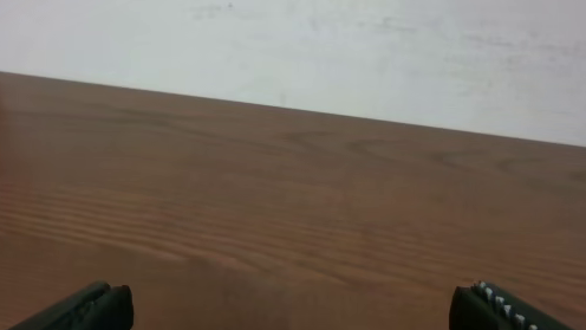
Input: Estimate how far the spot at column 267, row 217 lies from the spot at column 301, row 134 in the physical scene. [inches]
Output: 7.6
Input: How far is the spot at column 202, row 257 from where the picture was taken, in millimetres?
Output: 331
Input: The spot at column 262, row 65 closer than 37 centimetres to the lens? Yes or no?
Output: no
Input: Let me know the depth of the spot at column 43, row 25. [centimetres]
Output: 59.4
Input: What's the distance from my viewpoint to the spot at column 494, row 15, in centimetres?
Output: 52.6
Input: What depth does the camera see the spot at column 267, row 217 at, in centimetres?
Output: 38.5
